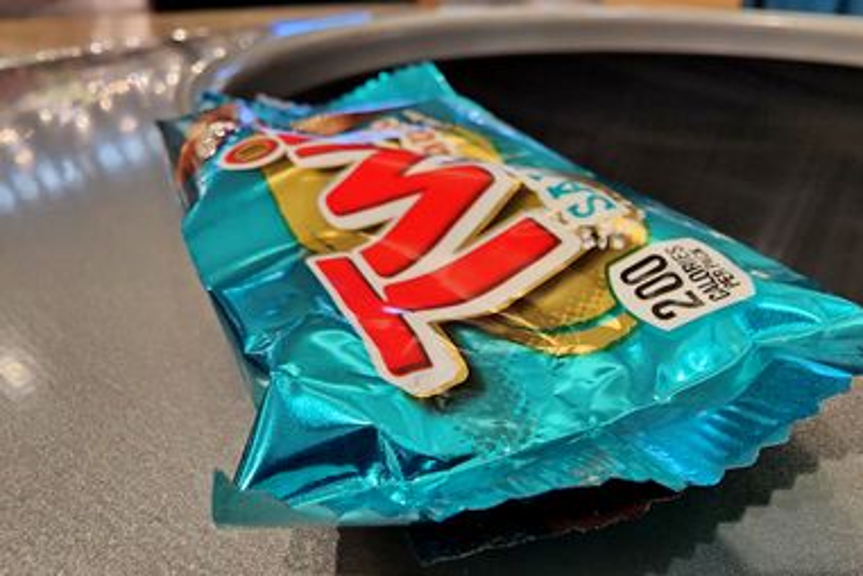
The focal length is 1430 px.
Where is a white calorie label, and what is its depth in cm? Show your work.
Position in the image: (678, 282)
Endpoints: (610, 284), (753, 282)
Apparent size = sqrt((753 - 610)**2 + (284 - 282)**2) = 143 px
True size ~ 1.8 cm
Distance from the camera = focal length * true size / apparent size = 1430 * 1.8 / 143 = 18.0 cm
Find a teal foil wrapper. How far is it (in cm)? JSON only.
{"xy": [483, 316], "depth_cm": 18.1}
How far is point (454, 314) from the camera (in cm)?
18.2
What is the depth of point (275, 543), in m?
0.172
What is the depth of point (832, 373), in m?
0.168
